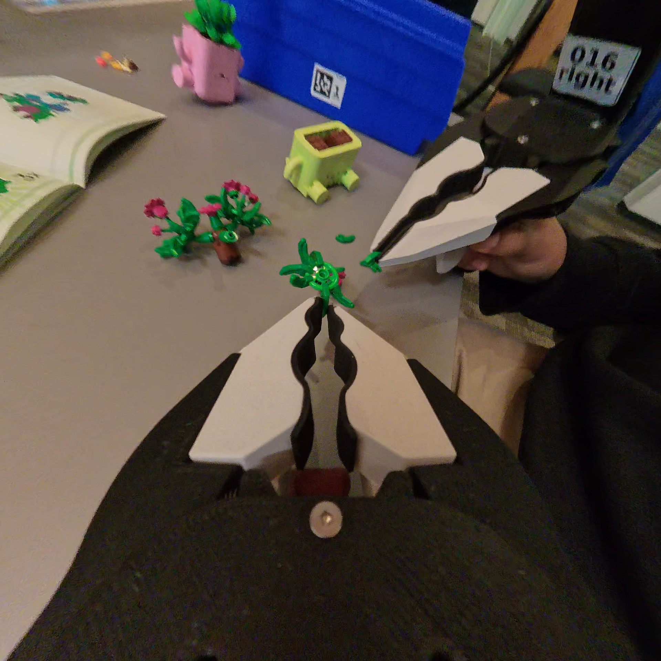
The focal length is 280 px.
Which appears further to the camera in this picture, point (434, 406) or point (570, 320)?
point (570, 320)

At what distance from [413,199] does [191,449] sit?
0.16 m

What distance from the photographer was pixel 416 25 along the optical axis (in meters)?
0.40

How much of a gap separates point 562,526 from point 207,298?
25.8 cm

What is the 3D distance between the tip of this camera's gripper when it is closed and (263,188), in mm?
172

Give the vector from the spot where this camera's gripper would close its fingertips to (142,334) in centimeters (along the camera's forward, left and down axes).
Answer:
(1.3, 11.2, 1.7)

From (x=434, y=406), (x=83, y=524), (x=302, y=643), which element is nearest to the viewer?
(x=302, y=643)

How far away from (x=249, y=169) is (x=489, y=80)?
8.799ft

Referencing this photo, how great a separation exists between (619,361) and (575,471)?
8.7 centimetres

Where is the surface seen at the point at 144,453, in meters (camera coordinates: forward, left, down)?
(0.065, 0.043, 0.029)

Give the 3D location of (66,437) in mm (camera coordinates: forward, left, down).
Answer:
(132, 126, 51)

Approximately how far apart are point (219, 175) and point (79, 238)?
0.406 feet

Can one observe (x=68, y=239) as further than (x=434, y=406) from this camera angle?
Yes

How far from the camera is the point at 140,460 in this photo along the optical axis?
0.207ft

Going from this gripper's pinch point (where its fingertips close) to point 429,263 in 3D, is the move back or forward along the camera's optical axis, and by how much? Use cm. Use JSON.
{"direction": "forward", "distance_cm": 11.5}

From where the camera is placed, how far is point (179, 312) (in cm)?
17.8

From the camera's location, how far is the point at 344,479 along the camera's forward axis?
0.15 meters

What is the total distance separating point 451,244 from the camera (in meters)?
0.15

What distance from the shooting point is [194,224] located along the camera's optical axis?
0.18 m

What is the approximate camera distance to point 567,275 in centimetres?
22.2

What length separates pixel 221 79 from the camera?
0.29m

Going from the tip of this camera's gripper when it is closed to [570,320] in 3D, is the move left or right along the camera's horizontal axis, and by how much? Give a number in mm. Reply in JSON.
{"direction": "right", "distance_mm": 218}

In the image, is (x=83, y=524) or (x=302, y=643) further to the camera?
(x=83, y=524)

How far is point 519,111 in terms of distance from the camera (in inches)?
7.01

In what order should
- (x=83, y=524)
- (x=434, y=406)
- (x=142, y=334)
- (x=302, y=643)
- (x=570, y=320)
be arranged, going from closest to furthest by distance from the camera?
1. (x=302, y=643)
2. (x=434, y=406)
3. (x=83, y=524)
4. (x=142, y=334)
5. (x=570, y=320)

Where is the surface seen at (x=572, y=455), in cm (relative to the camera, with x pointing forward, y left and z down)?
(17.7, -15.5, 8.0)

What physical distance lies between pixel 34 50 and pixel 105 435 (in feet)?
1.31
